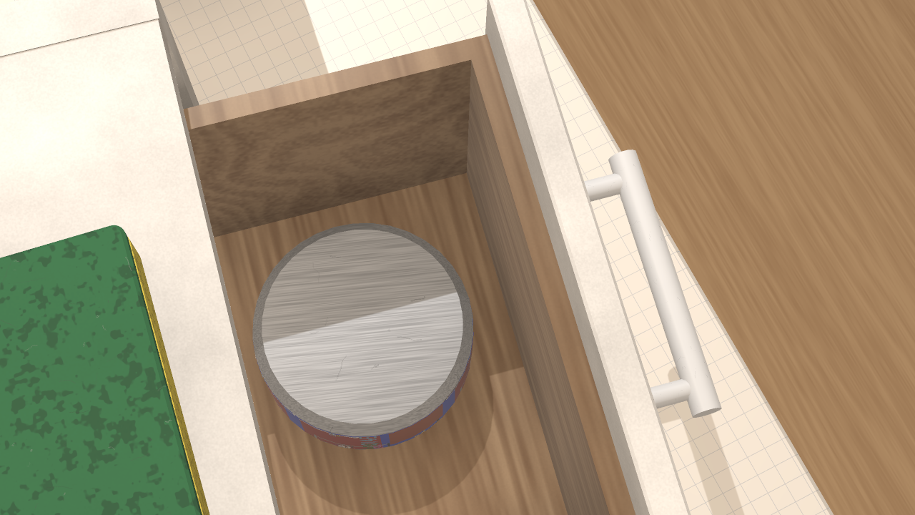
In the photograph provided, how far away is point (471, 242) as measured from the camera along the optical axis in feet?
2.052

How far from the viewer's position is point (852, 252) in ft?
5.056

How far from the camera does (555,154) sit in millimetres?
490

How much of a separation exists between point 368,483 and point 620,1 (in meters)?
1.114

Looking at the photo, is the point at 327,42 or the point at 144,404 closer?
the point at 144,404

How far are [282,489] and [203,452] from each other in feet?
0.518

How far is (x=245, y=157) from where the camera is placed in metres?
0.556

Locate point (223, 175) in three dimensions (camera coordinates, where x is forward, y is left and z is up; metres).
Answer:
(0.566, 0.088, 0.031)

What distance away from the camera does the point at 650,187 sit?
156.1 cm

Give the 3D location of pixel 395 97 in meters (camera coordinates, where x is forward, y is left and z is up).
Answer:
(0.542, 0.022, 0.057)

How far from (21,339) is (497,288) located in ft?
0.791

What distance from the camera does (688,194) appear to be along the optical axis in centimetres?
155.9

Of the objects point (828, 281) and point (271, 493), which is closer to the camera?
point (271, 493)

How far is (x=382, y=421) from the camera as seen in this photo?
567 mm

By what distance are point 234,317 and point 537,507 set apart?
144mm

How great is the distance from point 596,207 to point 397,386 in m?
0.136

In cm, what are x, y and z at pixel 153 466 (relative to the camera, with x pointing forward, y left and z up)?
(41.1, 8.3, -5.7)

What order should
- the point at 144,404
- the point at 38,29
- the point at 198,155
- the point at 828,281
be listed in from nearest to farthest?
the point at 144,404
the point at 38,29
the point at 198,155
the point at 828,281

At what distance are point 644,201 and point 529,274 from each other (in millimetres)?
59

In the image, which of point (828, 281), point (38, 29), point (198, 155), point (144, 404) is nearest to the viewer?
point (144, 404)

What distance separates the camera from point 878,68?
63.16 inches

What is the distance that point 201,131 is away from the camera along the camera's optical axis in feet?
1.722
